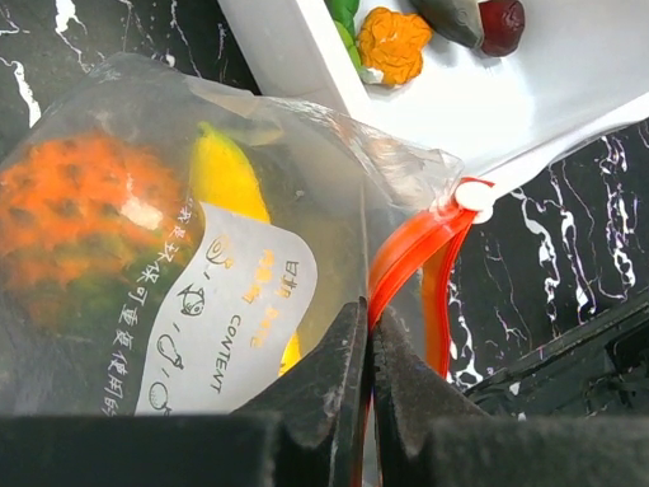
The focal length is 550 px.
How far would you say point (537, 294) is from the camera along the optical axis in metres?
0.493

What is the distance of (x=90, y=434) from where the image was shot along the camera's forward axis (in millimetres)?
36

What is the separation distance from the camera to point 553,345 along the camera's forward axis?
0.493 meters

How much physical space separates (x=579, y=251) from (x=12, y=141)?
47.9cm

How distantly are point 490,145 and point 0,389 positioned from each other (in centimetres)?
40.7

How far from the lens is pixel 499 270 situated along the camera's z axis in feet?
1.570

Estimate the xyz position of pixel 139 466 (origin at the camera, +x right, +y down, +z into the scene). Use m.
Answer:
(-0.011, 0.013, 0.034)

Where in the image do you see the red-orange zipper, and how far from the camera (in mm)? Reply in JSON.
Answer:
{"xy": [418, 252], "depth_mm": 139}

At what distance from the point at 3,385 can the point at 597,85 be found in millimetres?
477

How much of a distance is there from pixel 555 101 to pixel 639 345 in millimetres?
262

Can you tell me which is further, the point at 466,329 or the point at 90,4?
the point at 466,329

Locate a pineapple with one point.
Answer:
(70, 233)

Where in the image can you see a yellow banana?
(222, 176)

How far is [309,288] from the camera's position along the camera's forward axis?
16.9 cm

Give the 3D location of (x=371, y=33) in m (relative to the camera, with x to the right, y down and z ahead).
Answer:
(0.038, -0.165, 0.430)

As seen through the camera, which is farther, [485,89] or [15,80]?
[485,89]

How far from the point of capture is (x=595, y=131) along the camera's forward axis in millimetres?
340

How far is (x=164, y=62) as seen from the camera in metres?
0.384

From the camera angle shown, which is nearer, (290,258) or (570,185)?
(290,258)

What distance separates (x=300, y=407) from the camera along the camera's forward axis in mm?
80
